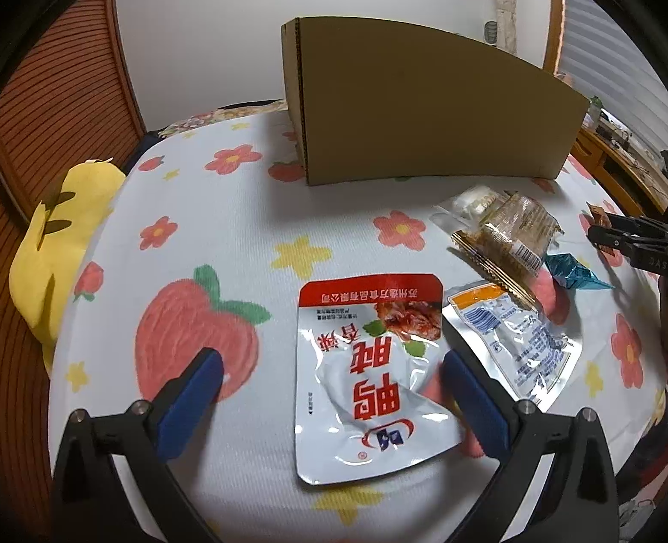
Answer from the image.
Please tell me the depth of the box seen at (430, 119) as seen from the camera. Report lengths in centimeters. Answer: 15.4cm
What's the length of the vector from the box seen at (430, 119) to the spot at pixel (310, 212) in centimeters? Answer: 10.9cm
From where this photo was taken, how far away is the spot at pixel (341, 375) in centimeters? Answer: 10.2cm
What depth does the camera see the spot at pixel (457, 187) at in centimeters? Answer: 19.5cm
